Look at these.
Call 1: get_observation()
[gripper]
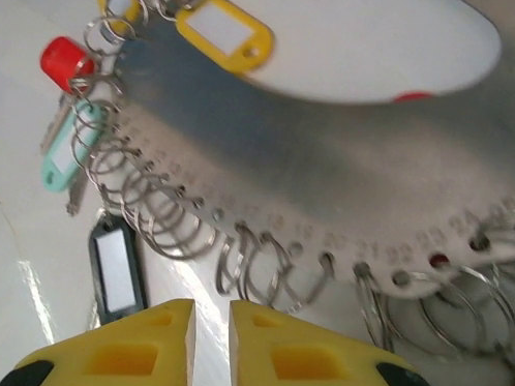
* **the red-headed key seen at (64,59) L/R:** left
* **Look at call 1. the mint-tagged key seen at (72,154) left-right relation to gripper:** left
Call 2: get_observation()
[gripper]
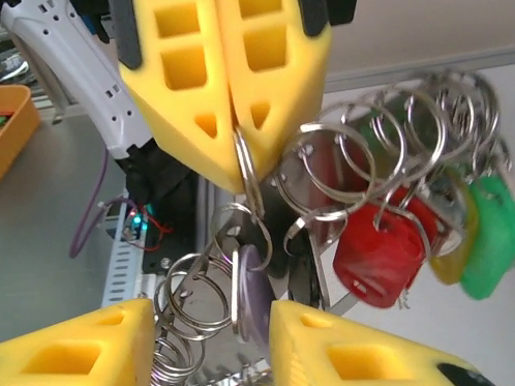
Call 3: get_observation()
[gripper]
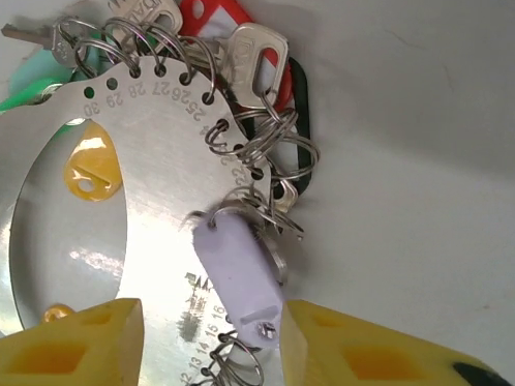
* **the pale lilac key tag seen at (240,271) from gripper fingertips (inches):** 1.7
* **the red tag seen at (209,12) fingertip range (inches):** 3.6
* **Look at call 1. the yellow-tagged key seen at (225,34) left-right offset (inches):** right 0.2
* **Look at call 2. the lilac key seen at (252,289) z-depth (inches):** 4.1
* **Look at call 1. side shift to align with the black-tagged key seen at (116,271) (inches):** left 1.5
